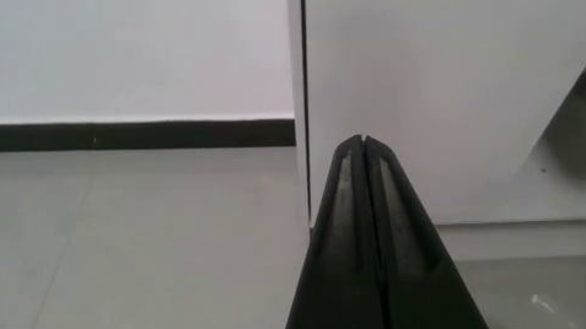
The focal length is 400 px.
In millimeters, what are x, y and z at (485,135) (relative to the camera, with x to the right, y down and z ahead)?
(171, -26, 342)

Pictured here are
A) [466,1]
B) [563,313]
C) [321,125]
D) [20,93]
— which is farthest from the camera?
[20,93]

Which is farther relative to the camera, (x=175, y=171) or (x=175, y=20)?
(x=175, y=171)

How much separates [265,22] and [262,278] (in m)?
0.342

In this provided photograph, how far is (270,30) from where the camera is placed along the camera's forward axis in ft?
1.743

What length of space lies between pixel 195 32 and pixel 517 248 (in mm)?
542

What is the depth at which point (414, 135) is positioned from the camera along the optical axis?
34.2 cm

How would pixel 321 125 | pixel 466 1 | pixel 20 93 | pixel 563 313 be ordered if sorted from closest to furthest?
pixel 466 1
pixel 321 125
pixel 563 313
pixel 20 93

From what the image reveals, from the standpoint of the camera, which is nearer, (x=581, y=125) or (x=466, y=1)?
(x=466, y=1)

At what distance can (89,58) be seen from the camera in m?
0.574

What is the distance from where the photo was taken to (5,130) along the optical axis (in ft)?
2.178

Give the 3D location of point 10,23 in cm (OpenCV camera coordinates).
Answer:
(-35.8, -17.9, 54.0)

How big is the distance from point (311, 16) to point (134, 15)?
353mm

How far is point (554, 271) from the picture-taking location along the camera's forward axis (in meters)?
0.545

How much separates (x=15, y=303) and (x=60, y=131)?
0.258 meters

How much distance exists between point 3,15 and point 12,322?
0.391m

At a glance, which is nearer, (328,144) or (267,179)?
(328,144)

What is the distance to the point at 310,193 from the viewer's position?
0.410 metres

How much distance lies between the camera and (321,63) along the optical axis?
11.22 inches

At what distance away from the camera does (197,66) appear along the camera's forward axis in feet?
1.894

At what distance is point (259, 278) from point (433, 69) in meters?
0.382

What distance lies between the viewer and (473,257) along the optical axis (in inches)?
21.72

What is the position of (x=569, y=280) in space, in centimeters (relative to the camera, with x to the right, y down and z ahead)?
(39.7, 16.8, 53.7)
